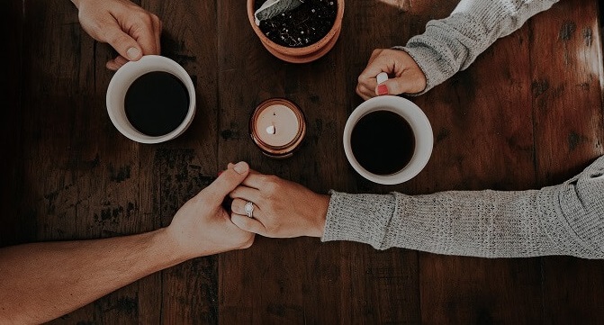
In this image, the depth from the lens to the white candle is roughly 75.6 cm.
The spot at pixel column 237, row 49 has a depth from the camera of 81.6 cm.
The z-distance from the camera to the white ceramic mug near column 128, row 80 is 76.1 cm.
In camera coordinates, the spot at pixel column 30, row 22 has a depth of 83.1 cm.
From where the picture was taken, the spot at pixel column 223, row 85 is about 81.2 cm away.
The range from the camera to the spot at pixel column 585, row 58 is 82.0 cm.
